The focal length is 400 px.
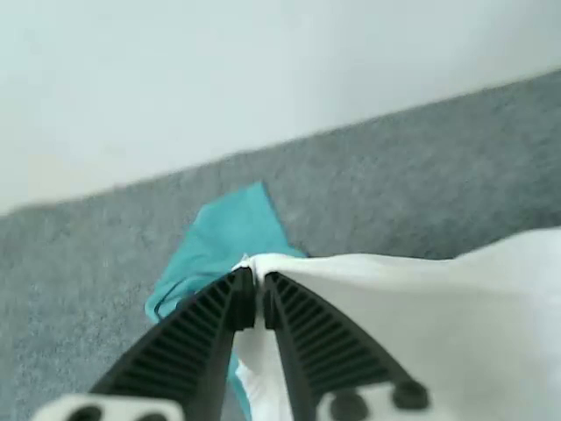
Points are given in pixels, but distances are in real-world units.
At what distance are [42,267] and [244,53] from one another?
341mm

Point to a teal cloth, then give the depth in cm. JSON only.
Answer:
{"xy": [223, 236], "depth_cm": 42.5}

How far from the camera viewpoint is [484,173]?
1.327 ft

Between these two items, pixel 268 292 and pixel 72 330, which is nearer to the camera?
pixel 268 292

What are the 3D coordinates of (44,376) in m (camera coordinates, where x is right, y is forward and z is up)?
(-0.229, 0.402, -0.170)

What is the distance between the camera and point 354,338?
0.096m

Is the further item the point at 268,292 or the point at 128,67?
the point at 128,67

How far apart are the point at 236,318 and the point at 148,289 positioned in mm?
329

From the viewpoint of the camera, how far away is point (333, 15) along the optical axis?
1.294 ft

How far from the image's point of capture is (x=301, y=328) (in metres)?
0.104

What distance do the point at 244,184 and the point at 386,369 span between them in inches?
14.65

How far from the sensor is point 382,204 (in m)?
0.402

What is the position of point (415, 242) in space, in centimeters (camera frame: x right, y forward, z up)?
(13.6, 38.2, -3.3)

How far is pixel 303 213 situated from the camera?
1.341ft

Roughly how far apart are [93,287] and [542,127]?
0.510 metres

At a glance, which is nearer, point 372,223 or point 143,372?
point 143,372

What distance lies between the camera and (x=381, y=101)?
1.545 feet

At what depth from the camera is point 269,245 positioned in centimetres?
40.7
